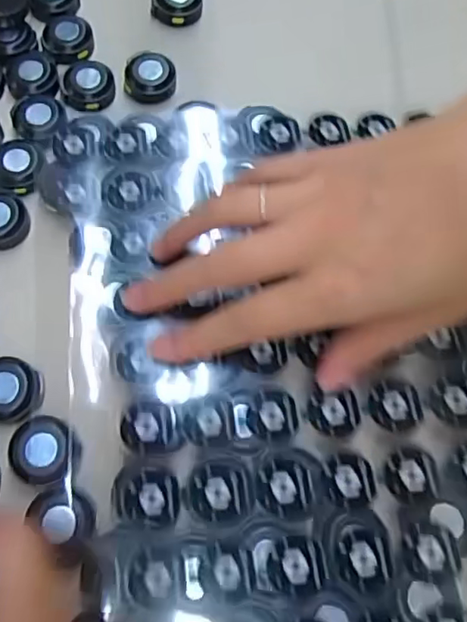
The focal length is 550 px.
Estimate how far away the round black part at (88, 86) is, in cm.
31.2
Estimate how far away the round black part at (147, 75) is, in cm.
31.4
